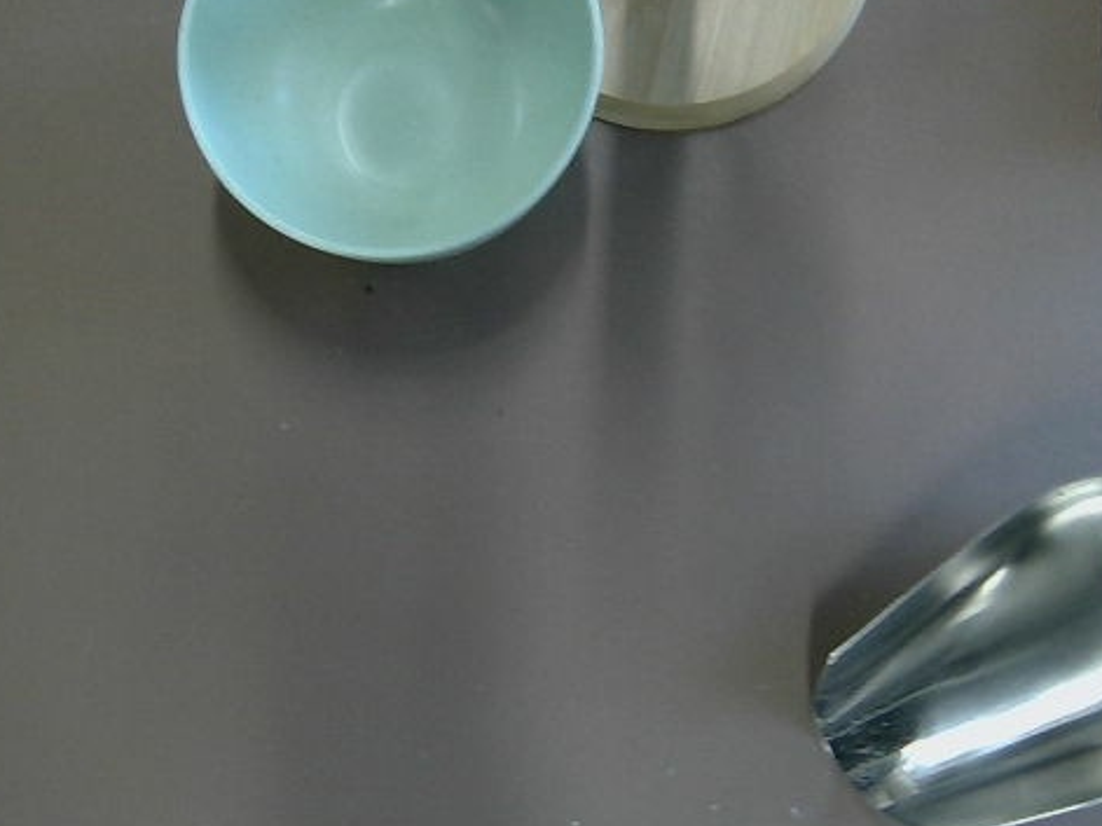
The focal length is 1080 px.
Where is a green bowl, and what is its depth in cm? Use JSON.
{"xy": [391, 59], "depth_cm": 39.1}
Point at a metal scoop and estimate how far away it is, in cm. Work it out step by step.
Position in the image: (1082, 658)
Endpoints: (1018, 513), (1097, 802)
Apparent size = √((1097 - 1018)² + (802 - 513)²) = 300 px
Real size ≈ 9.7 cm
Depth = focal length × real size / apparent size = 1080 × 9.7 / 300 = 34.9 cm
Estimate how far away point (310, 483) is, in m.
0.386
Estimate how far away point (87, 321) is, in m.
0.394
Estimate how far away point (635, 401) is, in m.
0.385
